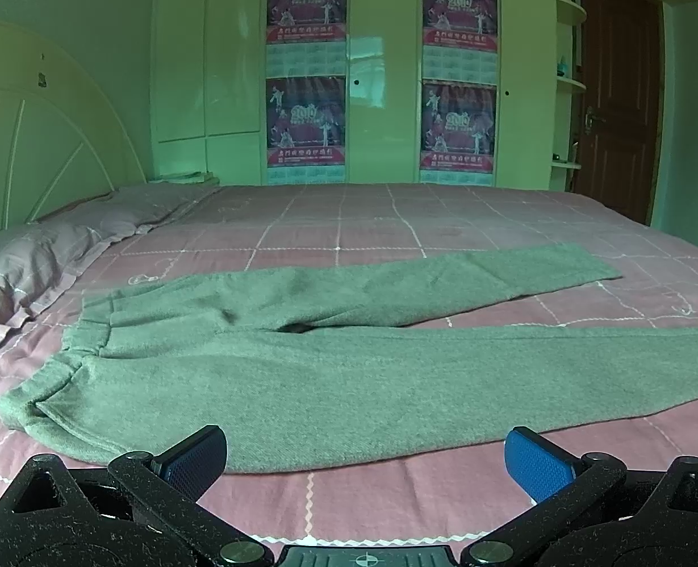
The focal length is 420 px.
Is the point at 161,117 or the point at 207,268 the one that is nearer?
the point at 207,268

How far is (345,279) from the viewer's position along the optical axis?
0.659 metres

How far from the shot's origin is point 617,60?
2.246 meters

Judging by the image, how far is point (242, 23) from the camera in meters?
1.818

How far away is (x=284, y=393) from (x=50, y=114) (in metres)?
1.346

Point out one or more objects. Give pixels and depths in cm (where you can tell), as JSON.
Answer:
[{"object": "bed", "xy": [425, 214]}, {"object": "grey pants", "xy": [356, 384], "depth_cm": 39.1}]

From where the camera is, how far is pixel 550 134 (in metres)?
2.083

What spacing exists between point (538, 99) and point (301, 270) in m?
1.982

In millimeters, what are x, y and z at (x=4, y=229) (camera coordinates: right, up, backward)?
(-883, 168, -831)

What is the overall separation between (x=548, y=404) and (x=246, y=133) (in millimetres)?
2022

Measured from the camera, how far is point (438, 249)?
788mm

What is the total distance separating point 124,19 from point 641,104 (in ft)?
10.549

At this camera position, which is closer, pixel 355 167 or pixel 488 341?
pixel 488 341

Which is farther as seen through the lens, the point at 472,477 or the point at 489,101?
the point at 489,101

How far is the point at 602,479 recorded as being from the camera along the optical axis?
75 millimetres

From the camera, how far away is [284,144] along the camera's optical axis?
2062mm

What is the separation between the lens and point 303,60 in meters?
1.914

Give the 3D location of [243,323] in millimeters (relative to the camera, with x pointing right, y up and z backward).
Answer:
(-125, -46, -497)
